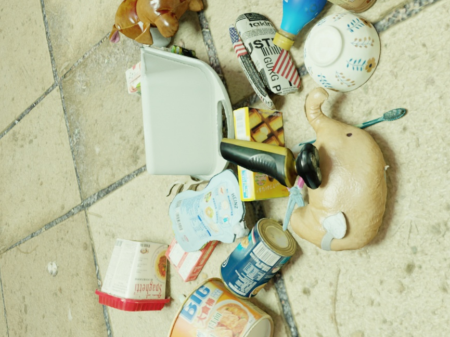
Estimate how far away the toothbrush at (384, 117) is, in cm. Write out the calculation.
Edge pixels: (292, 148), (407, 110)
Actual span across the view ≈ 17.5 cm
Span in the image = √((407 − 292)² + (148 − 110)²) = 121 px
Focal length ≈ 480 px
Depth = focal length × actual span ÷ span in the image = 480 × 17.5 ÷ 121 = 69.4 cm
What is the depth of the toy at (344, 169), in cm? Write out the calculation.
Edge pixels: (327, 92), (310, 242)
Actual span across the view ≈ 20.9 cm
Span in the image = √((327 − 310)² + (242 − 92)²) = 151 px
Depth = focal length × actual span ÷ span in the image = 480 × 20.9 ÷ 151 = 66.4 cm
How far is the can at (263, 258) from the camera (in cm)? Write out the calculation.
Edge pixels: (286, 230), (232, 292)
Actual span across the view ≈ 12.9 cm
Span in the image = √((286 − 232)² + (292 − 230)²) = 82 px
Depth = focal length × actual span ÷ span in the image = 480 × 12.9 ÷ 82 = 75.5 cm
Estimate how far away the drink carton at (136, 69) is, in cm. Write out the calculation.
Edge pixels: (161, 47), (129, 93)
Actual span across the view ≈ 11.1 cm
Span in the image = √((161 − 129)² + (93 − 47)²) = 56 px
Depth = focal length × actual span ÷ span in the image = 480 × 11.1 ÷ 56 = 95.1 cm
